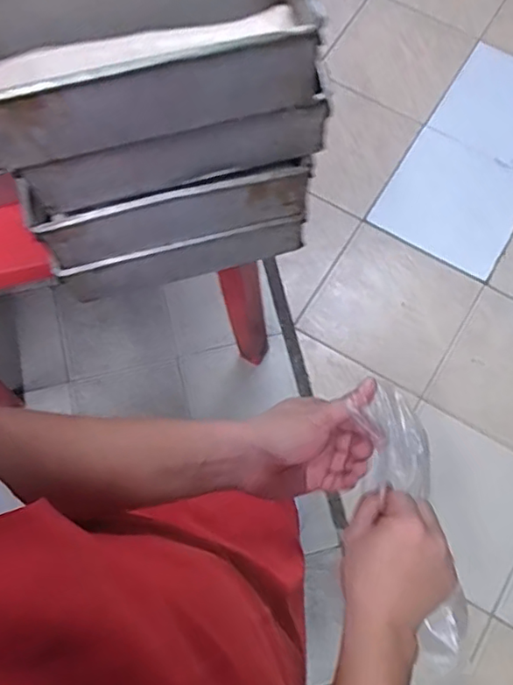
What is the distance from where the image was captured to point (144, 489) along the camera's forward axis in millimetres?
459

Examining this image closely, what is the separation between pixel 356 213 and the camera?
1801mm

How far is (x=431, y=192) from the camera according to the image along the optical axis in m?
1.837

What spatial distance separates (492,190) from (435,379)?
669mm

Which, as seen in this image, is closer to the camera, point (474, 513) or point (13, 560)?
point (13, 560)

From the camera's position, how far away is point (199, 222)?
2.598 feet

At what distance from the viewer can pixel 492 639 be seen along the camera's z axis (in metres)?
1.318

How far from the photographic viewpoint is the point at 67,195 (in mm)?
703

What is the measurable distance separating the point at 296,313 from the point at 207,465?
4.115 ft

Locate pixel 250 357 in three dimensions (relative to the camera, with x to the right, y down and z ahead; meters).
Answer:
(-0.010, 0.052, 1.628)

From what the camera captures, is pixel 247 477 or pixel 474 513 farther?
pixel 474 513

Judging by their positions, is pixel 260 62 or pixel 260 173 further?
pixel 260 173

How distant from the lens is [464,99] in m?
1.956

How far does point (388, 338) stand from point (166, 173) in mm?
1090

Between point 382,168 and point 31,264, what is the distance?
1.281 metres

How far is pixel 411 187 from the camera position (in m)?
1.844

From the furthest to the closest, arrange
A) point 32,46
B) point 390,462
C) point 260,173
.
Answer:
point 260,173
point 32,46
point 390,462

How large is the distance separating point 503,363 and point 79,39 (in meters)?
1.387

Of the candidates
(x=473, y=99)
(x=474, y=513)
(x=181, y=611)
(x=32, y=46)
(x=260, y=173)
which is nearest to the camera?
(x=181, y=611)

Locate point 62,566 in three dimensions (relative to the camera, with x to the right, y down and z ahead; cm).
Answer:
(-8.9, 10.5, 26.5)

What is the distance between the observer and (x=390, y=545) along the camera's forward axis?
44.7 centimetres

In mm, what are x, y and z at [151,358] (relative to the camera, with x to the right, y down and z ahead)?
(-291, 56, 1655)

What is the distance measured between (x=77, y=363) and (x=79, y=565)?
57.60 inches
